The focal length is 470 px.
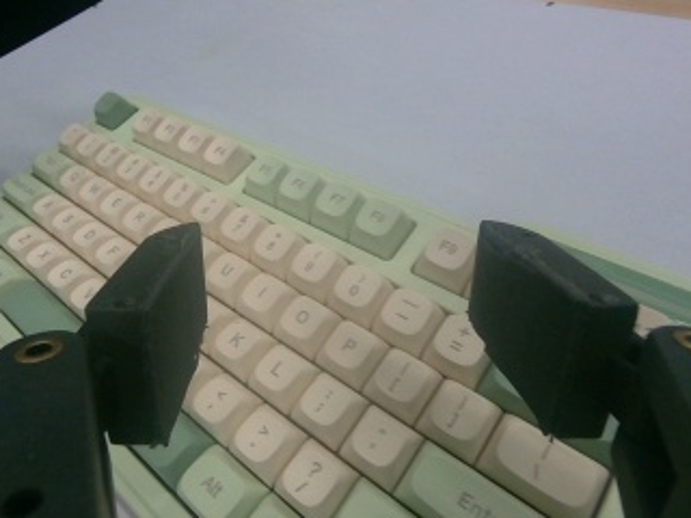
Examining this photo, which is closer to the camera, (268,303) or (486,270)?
(486,270)

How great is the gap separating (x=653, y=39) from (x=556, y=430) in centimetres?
29.7

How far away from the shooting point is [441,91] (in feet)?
0.928

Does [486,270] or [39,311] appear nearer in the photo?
[486,270]

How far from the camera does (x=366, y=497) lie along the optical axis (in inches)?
4.84

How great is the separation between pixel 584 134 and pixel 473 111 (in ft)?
0.186

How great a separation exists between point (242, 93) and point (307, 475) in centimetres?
25.6

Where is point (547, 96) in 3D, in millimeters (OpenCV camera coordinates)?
(110, -90, 267)

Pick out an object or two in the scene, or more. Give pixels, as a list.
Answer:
- keyboard [206,216]

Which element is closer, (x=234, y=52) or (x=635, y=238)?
(x=635, y=238)

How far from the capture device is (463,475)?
12.4 centimetres

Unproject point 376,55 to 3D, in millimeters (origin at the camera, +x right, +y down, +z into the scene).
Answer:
(20, -137, 318)

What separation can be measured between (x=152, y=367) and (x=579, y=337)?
2.58 inches

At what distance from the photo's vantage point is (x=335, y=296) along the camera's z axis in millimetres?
158

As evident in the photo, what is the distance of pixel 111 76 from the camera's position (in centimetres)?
35.0

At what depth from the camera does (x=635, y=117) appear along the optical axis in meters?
0.247

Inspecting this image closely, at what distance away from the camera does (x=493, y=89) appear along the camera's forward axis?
0.277 metres

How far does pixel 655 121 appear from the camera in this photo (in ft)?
0.801
